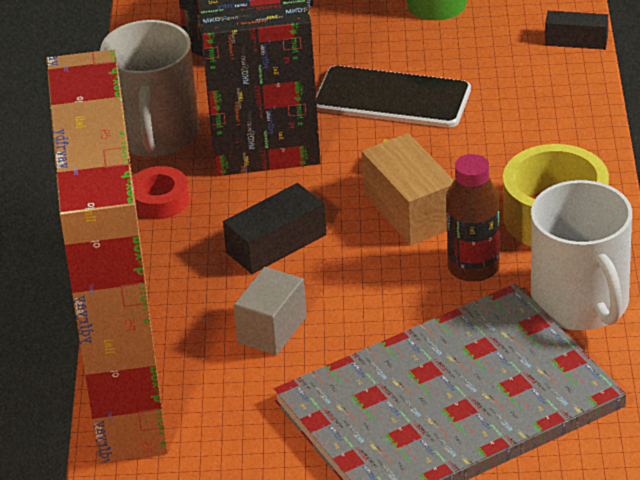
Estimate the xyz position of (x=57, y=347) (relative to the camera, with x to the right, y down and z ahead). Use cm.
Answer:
(-35.6, 14.6, 335.7)

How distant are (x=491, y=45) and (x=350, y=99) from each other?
170mm

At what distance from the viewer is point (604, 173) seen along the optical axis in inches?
88.90

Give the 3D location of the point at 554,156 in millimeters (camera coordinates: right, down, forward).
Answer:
(217, -77, 2292)

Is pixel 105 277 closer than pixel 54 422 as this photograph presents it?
Yes

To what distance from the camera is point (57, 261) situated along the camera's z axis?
11.466 ft

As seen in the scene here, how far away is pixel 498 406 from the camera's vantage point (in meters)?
2.08

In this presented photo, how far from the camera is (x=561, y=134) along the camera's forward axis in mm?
2383

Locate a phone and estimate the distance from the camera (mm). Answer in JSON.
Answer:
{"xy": [393, 96], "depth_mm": 2430}

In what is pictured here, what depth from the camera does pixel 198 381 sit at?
2.15 meters

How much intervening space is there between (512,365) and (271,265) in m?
0.27

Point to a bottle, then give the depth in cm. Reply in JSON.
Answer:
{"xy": [472, 221], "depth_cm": 218.1}

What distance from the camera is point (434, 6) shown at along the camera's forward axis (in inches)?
99.36

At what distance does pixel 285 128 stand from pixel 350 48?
20.6 cm

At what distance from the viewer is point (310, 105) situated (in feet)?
7.61

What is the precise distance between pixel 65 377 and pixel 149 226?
1036 mm

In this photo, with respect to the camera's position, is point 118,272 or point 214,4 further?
point 214,4

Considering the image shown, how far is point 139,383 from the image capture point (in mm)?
2023
